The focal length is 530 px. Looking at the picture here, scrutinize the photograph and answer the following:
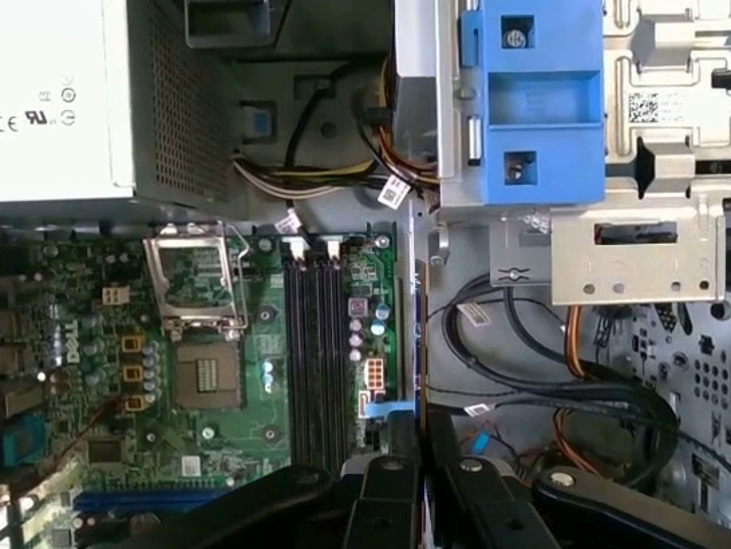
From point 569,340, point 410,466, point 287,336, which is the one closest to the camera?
point 410,466

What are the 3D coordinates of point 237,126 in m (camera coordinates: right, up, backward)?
(-0.077, 0.089, -0.323)

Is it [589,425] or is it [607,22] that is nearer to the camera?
[607,22]

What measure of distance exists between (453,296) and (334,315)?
0.078 m

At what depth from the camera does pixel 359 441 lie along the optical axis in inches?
12.83

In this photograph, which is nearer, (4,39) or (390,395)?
(4,39)

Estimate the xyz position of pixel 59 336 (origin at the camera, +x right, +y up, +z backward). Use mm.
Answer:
(-190, -39, -332)

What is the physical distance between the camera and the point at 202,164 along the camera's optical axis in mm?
258

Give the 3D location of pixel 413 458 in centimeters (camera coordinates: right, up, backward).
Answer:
(1.1, -4.4, -12.4)

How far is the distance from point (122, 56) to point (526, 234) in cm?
20.1

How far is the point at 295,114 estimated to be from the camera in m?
0.332

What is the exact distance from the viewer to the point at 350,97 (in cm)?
33.2

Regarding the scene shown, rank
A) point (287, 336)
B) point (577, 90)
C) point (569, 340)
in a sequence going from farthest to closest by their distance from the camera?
point (287, 336), point (569, 340), point (577, 90)

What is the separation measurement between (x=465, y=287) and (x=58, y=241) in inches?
10.03

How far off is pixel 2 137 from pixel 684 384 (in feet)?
1.064

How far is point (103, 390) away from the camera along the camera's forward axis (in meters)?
0.333

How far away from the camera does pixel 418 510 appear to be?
0.324ft

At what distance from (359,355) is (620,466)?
18.5 centimetres

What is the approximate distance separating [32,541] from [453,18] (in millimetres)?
387

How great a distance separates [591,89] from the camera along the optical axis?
171 millimetres

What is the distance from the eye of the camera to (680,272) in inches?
6.98

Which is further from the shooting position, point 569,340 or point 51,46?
point 569,340

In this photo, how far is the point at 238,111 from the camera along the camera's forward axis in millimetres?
325
